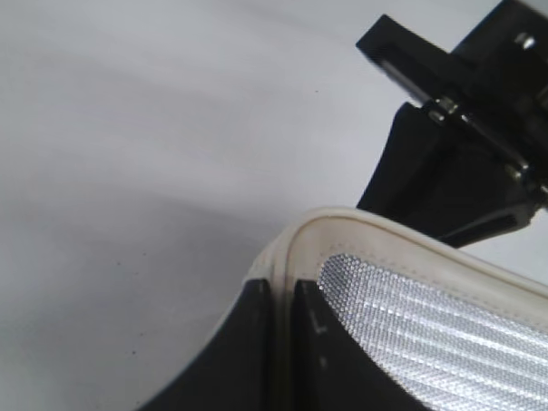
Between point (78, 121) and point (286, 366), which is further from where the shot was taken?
point (78, 121)
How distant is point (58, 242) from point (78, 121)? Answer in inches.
3.1
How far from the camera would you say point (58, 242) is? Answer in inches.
10.1
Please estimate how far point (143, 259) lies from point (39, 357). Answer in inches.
2.8
